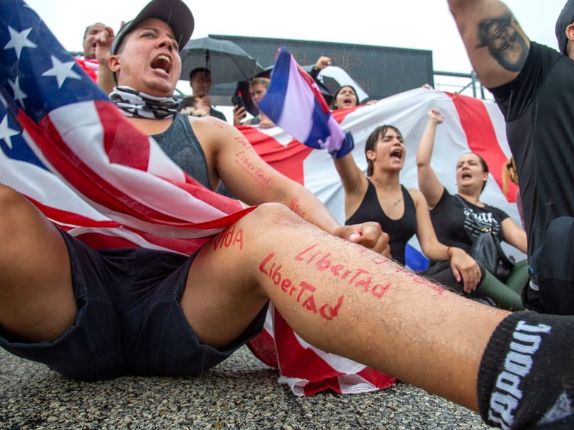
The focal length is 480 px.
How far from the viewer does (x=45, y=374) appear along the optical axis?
162cm

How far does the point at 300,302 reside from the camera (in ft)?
3.03

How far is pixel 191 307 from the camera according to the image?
126 centimetres

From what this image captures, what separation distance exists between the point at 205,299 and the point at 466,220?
8.46ft

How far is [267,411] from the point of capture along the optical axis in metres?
1.24

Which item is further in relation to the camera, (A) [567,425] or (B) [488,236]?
(B) [488,236]

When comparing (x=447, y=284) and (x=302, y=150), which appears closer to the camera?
(x=447, y=284)

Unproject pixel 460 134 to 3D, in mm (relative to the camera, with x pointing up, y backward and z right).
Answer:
(816, -4893, 1746)

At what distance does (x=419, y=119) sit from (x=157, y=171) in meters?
3.88

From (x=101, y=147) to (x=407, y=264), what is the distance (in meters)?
3.22

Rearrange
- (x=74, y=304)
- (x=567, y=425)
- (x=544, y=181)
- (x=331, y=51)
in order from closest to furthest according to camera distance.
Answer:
(x=567, y=425), (x=74, y=304), (x=544, y=181), (x=331, y=51)

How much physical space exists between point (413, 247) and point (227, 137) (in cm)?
270

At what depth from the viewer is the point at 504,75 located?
1538mm

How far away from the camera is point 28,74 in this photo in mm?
1247

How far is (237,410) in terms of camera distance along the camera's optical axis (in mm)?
1242

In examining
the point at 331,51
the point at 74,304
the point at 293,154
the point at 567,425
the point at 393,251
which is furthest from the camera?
the point at 331,51

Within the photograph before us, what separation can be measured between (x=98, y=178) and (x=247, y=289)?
20.2 inches

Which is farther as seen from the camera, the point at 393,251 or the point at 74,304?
the point at 393,251

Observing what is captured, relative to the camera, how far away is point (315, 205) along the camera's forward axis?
1690 millimetres

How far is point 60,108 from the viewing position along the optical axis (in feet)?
4.11

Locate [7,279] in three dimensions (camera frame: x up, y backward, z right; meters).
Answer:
(-0.14, -1.05, -0.61)

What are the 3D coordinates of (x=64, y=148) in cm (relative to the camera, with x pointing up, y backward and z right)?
(17, -127, -59)

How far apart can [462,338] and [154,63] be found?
5.69 feet
